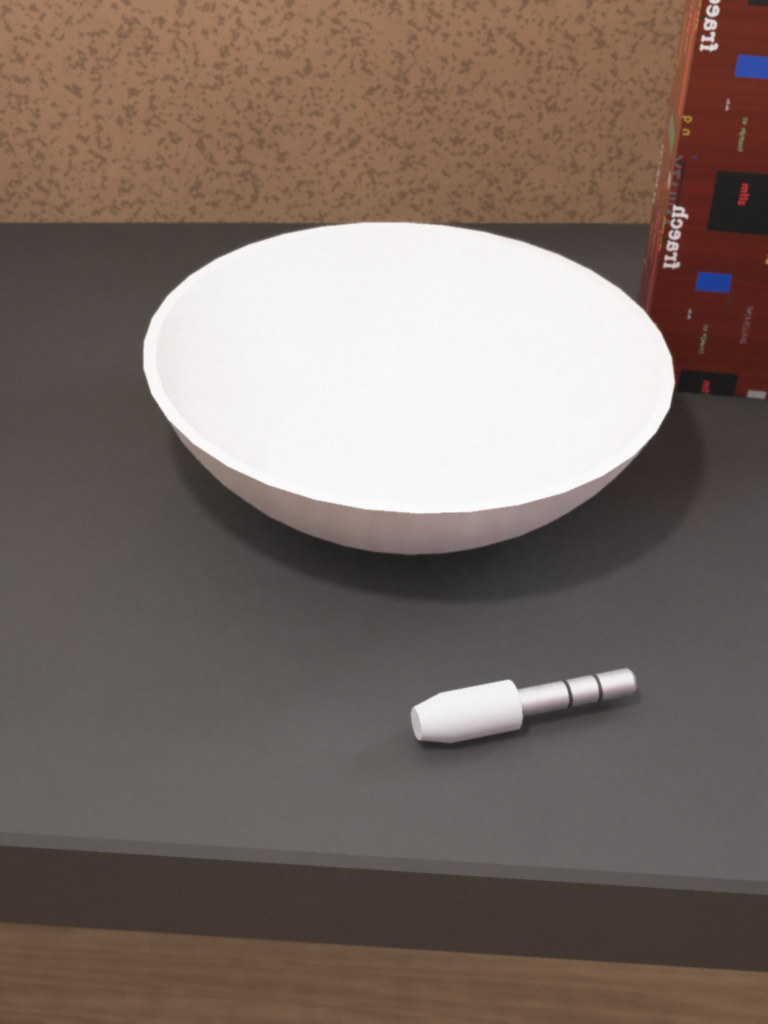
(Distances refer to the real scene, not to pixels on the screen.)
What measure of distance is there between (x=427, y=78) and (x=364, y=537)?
0.21 m

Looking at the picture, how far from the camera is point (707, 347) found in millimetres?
488

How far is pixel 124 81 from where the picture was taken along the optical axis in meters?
0.54

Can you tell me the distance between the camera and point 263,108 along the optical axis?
54.4 centimetres

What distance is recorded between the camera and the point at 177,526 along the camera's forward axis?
0.44 metres

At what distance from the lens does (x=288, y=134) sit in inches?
21.66

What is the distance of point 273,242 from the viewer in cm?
47.8

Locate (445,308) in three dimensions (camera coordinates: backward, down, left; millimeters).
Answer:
(-491, -60, -18)

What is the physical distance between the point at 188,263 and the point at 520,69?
12.5 cm

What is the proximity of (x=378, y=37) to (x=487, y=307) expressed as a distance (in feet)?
0.35

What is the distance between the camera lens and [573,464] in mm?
448

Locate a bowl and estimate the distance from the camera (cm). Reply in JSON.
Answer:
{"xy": [407, 382], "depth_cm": 48.8}

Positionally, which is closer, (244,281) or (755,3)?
(755,3)

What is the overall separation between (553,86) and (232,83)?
104 mm

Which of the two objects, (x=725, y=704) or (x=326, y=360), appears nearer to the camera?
(x=725, y=704)

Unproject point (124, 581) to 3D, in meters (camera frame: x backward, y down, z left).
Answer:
(-0.420, 0.017, 0.065)

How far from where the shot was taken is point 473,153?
560 millimetres

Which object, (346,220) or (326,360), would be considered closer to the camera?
(326,360)
